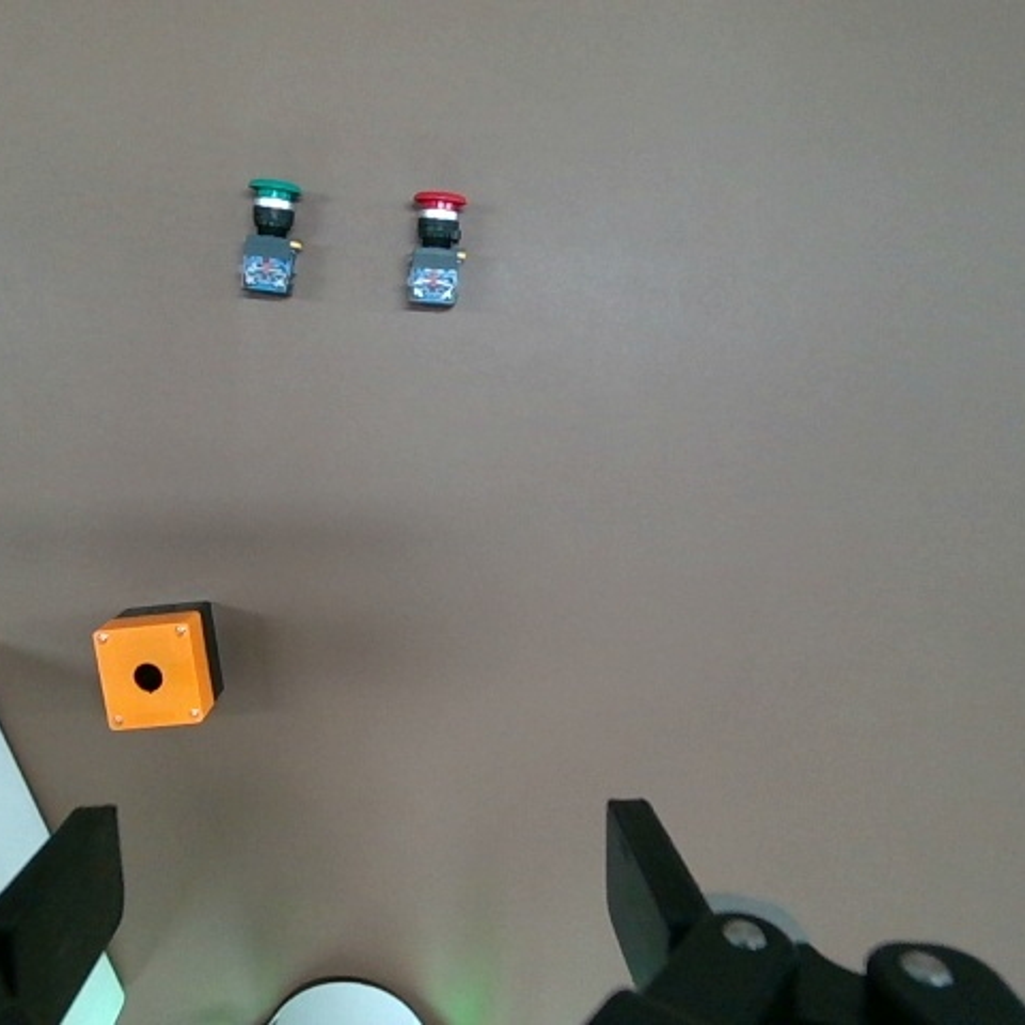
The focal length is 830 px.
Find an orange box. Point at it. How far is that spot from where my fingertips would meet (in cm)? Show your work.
Where the fingertips would meet: pixel (364, 816), depth ≈ 16.4 cm
Orange box: pixel (154, 652), depth ≈ 60.5 cm
Forward = object depth - fingertip depth = 60.5 - 16.4 = 44.1 cm
Right of the fingertips ≈ -18.3 cm
Down from the fingertips ≈ 4.0 cm
Distance = √(forward² + right² + down²) = √(44.1² + (-18.3)² + 4.0²) = 47.9 cm
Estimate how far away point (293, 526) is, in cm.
65.2
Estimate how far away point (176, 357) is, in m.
0.633
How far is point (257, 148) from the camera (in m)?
0.607
